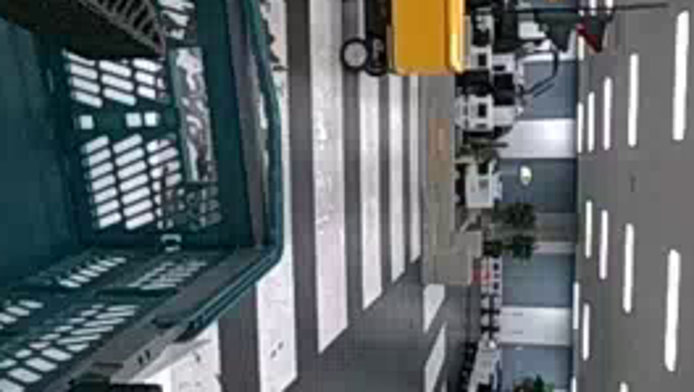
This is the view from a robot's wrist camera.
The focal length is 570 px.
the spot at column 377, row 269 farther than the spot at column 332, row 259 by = 3 feet
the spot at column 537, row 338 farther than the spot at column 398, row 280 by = 28 feet
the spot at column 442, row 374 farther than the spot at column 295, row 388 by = 18 feet
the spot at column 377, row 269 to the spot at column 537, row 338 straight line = 35 feet
